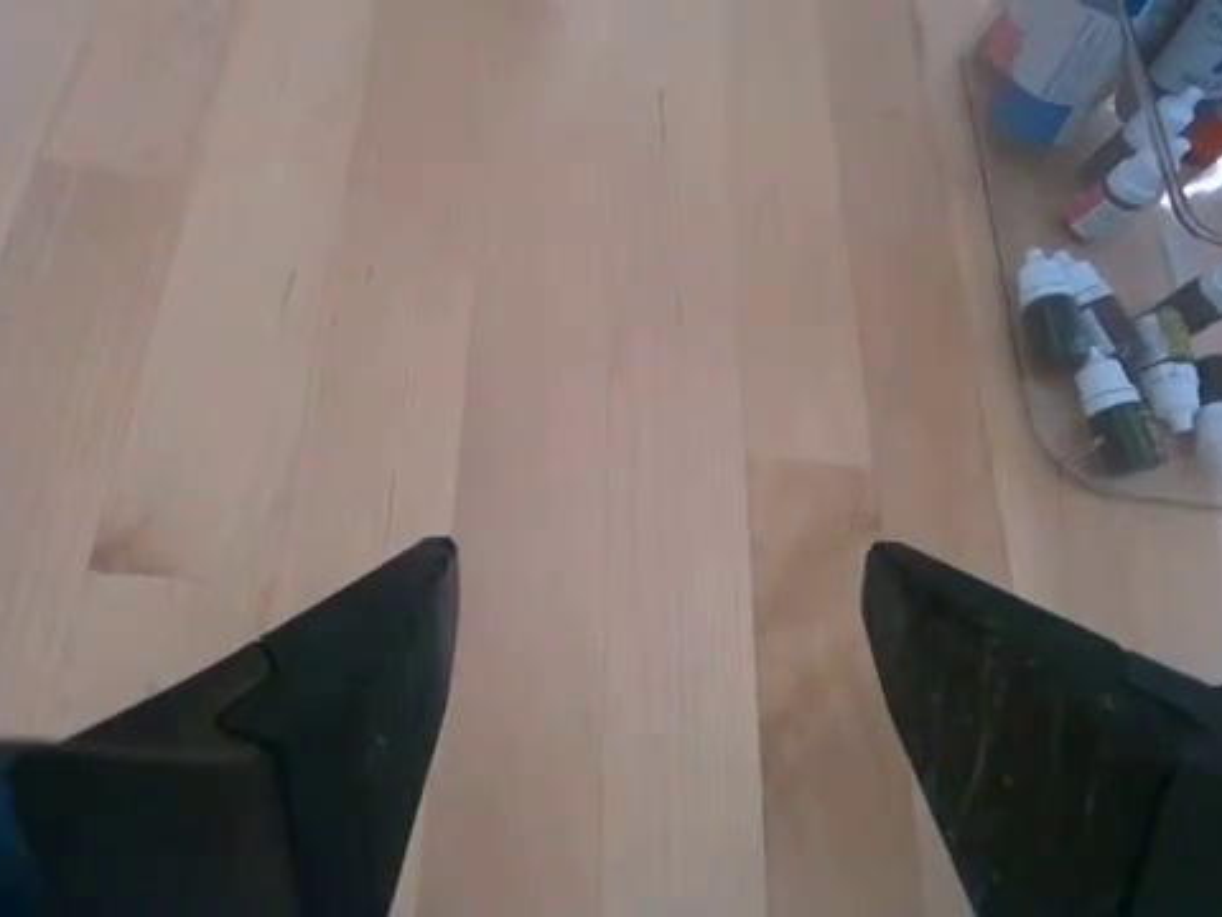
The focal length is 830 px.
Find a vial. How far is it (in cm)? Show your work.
Location: (1113, 408)
Edges: (1100, 352), (1137, 471)
Size in pixels = √((1137 − 1100)² + (471 − 352)²) = 125 px
Actual size ≈ 4.4 cm
Distance from the camera = focal length × actual size / size in pixels = 830 × 4.4 / 125 = 29.2 cm
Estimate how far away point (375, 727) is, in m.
0.075
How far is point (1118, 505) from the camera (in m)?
0.290
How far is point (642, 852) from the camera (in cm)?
21.2
